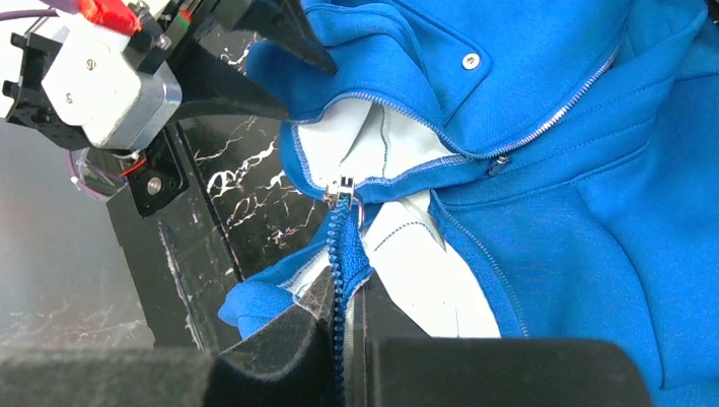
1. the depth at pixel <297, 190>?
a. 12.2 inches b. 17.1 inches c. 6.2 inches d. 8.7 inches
b
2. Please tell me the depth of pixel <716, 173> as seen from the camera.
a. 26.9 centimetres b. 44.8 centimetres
a
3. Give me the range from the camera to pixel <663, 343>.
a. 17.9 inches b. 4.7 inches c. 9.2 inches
c
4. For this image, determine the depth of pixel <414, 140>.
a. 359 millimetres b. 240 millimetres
a
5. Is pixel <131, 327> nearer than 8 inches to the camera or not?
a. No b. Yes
a
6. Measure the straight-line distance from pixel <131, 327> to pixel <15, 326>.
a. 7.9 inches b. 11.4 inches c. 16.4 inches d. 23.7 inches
a
